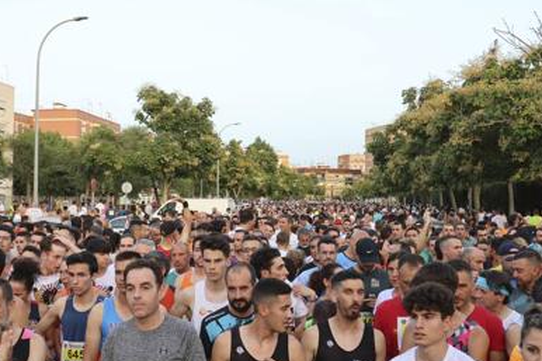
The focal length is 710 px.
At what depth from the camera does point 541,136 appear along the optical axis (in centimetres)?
1881

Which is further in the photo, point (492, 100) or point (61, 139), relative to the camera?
point (61, 139)

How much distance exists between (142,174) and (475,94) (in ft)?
58.5

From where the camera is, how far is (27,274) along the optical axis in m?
5.83

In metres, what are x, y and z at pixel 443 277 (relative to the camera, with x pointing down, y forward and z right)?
(0.62, 4.62, 1.09)

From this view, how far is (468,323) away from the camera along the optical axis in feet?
16.1

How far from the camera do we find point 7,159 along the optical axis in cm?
6275

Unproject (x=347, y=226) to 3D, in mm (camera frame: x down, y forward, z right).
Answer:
(1288, 19919, 2094)

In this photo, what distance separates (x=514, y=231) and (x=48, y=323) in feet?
31.4

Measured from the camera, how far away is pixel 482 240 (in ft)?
45.9

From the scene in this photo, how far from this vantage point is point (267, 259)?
6056 mm

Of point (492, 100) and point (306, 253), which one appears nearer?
point (306, 253)

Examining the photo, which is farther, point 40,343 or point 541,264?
point 541,264

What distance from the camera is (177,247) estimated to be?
7.80m

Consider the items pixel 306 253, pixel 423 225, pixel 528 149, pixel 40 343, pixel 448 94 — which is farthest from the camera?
pixel 448 94

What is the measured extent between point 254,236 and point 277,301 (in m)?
4.15

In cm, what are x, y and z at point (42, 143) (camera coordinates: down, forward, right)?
(-339, 6454, -2108)

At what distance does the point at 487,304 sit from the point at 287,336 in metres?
1.97

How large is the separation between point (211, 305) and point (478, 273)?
254cm

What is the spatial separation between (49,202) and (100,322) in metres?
54.7

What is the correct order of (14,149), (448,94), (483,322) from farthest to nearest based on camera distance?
(14,149) → (448,94) → (483,322)

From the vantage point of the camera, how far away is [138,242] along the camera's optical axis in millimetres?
8695

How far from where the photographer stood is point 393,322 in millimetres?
5242
